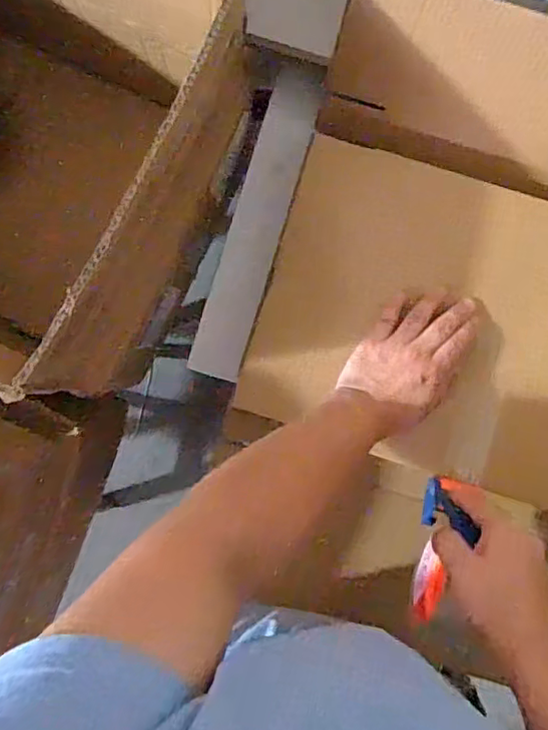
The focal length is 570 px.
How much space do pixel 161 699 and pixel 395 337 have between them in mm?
359

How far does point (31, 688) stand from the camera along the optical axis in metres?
0.265

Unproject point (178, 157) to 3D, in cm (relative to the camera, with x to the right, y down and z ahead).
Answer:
(-9.8, -21.9, 57.1)

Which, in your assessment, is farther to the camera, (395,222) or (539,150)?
(395,222)

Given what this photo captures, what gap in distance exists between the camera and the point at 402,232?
2.212 ft

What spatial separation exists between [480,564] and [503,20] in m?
0.449

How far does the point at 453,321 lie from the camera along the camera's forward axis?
21.51 inches

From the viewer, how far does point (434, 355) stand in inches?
21.05

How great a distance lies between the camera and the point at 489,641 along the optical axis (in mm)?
432

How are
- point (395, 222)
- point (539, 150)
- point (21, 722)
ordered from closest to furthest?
point (21, 722)
point (539, 150)
point (395, 222)

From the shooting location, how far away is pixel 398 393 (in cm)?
52.9

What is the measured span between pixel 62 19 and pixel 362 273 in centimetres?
44.7

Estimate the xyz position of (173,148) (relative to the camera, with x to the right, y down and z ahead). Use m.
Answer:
(-0.102, -0.225, 0.560)

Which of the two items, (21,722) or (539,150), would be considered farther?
(539,150)

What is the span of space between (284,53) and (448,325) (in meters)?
0.336

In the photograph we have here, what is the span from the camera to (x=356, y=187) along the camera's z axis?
66.9 centimetres

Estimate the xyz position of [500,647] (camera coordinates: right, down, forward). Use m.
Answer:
(0.157, 0.187, 0.429)

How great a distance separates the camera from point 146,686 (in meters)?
0.284

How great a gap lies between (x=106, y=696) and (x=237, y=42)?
0.541 meters

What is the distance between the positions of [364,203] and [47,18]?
405mm

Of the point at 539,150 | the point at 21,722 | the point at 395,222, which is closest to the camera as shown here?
the point at 21,722

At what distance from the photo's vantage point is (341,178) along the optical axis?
66.6 cm
